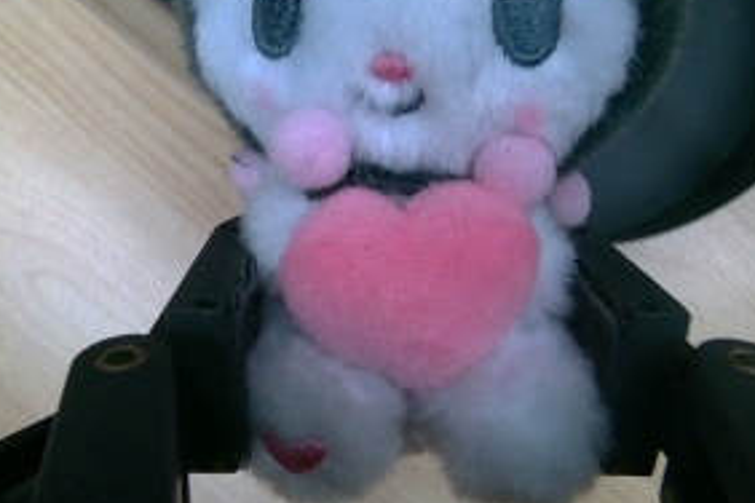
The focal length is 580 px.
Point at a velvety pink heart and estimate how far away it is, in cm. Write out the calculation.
Location: (405, 276)
Endpoints: (365, 364), (452, 183)
Size in the image = sqrt((452 - 365)^2 + (364 - 183)^2) = 201 px
Actual size: about 2.4 cm
Depth = focal length * actual size / size in the image = 580 * 2.4 / 201 = 6.9 cm
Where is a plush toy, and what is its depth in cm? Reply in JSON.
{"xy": [427, 52], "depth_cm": 6.5}
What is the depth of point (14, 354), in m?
0.19
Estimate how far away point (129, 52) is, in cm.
18.7
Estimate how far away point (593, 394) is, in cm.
7.3
